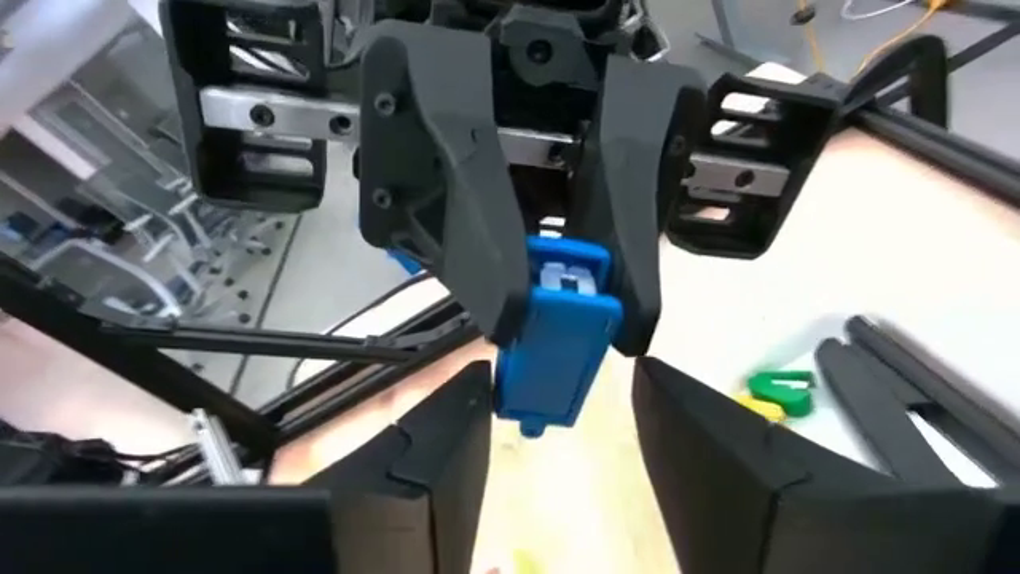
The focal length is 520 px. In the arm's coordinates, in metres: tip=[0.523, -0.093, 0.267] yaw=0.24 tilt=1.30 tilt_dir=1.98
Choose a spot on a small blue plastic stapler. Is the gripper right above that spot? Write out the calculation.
Small blue plastic stapler: pixel (553, 337)
Where the gripper would land: (561, 378)
Gap right in the image: about 0.008 m
Gap up in the image: about -0.009 m, ignoring height (the point only appears above the landing spot because of the viewpoint)
Image right, in the arm's axes = (cos(yaw), sin(yaw)) = (cos(0.24), sin(0.24)) = (0.971, 0.238)
Image up, in the arm's axes = (-sin(yaw), cos(yaw)) = (-0.238, 0.971)
Move = gap right * image right + gap up * image up = 0.008 * (0.971, 0.238) + (-0.009) * (-0.238, 0.971) = (0.010, -0.007) m
New position = tip + move = (0.523, -0.093) + (0.010, -0.007) = (0.533, -0.100) m
Length of the move = sqrt(0.010^2 + (-0.007)^2) = 0.012 m
Lined up (within 0.02 m)? 0.012 < 0.02, so yes
